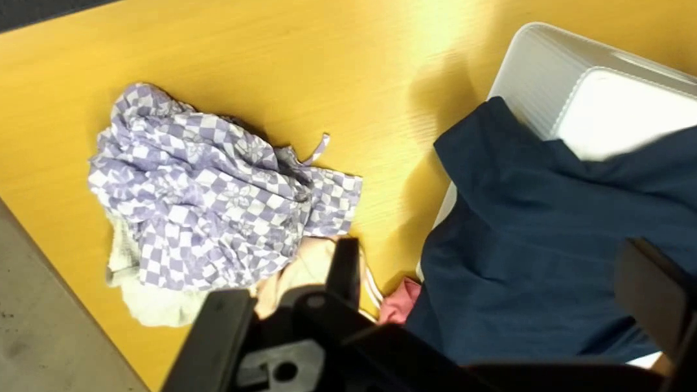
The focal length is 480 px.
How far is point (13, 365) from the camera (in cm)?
53.3
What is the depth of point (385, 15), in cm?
50.9
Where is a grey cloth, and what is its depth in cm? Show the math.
Position in the image: (217, 199)
Endpoints: (91, 168), (326, 235)
Size in the image = sqrt((326 - 91)^2 + (235 - 168)^2) = 244 px
Actual size: about 26.4 cm
Depth = focal length * actual size / size in the image = 480 * 26.4 / 244 = 51.9 cm
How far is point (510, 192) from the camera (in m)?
0.444
